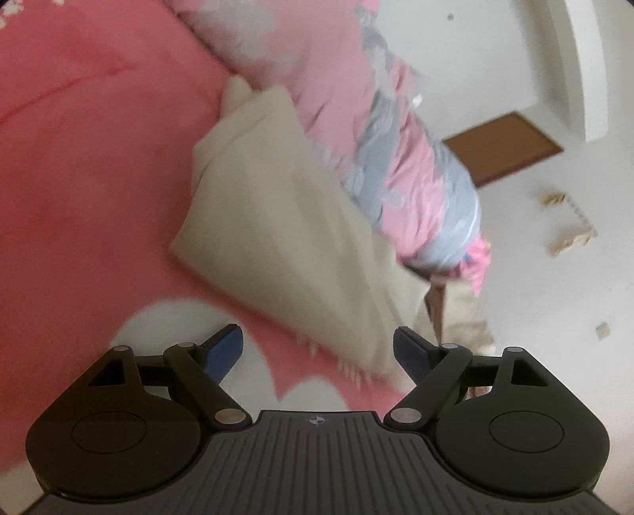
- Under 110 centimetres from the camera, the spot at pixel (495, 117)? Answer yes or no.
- no
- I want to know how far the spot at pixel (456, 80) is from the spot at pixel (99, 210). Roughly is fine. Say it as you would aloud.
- two hundred ninety-eight centimetres
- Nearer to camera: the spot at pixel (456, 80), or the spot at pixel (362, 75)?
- the spot at pixel (362, 75)
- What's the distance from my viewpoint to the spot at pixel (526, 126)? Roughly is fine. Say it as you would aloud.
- two hundred ten centimetres
